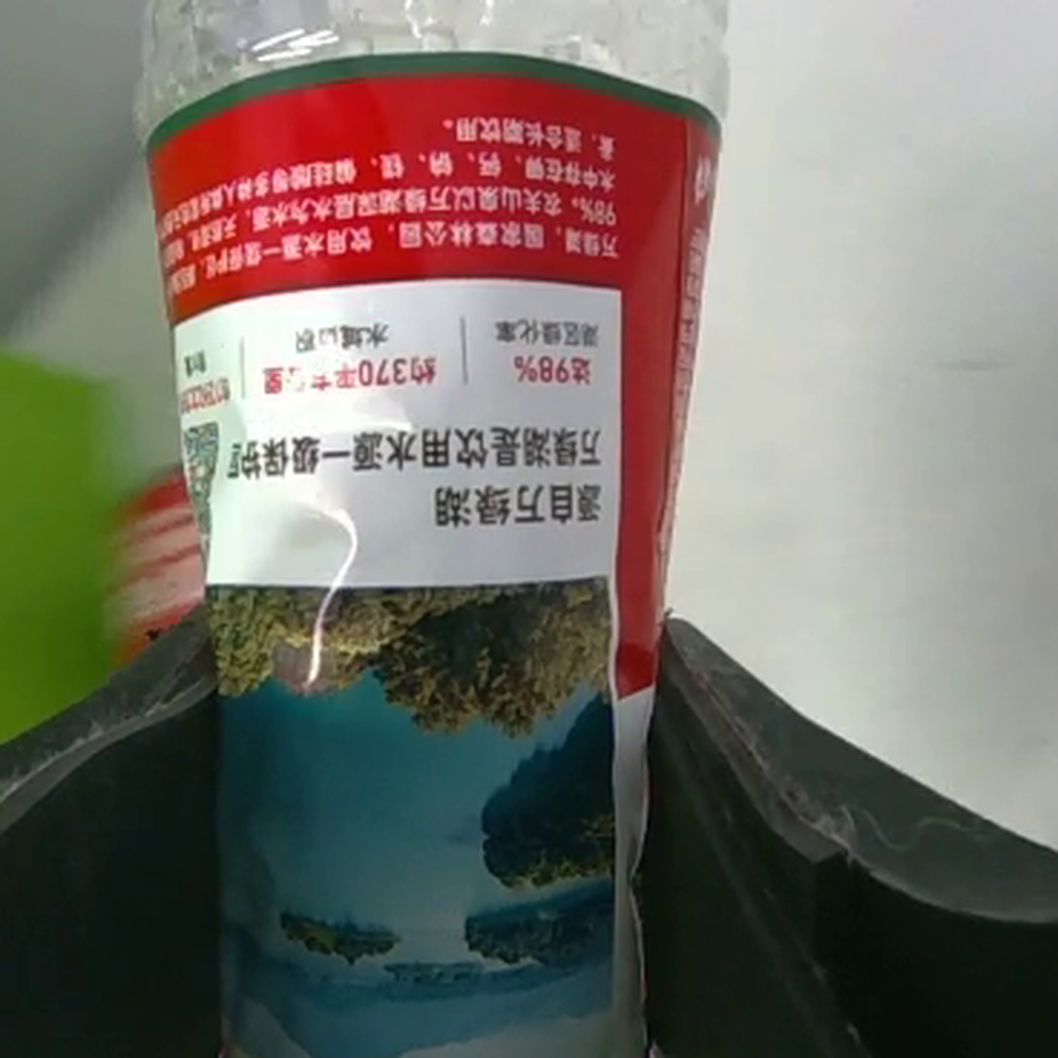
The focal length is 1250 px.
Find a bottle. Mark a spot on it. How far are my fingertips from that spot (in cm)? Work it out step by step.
Where the fingertips would meet: at (443, 637), depth ≈ 14.9 cm
Bottle: at (429, 90), depth ≈ 10.2 cm
Forward = object depth - fingertip depth = 10.2 - 14.9 = -4.7 cm
Right of the fingertips ≈ 0.0 cm
Down from the fingertips ≈ -5.1 cm
Distance = sqrt(forward^2 + right^2 + down^2) = sqrt((-4.7)^2 + 0.0^2 + (-5.1)^2) = 6.9 cm
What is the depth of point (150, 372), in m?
0.43
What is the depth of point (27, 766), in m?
0.10
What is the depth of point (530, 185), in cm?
10.4
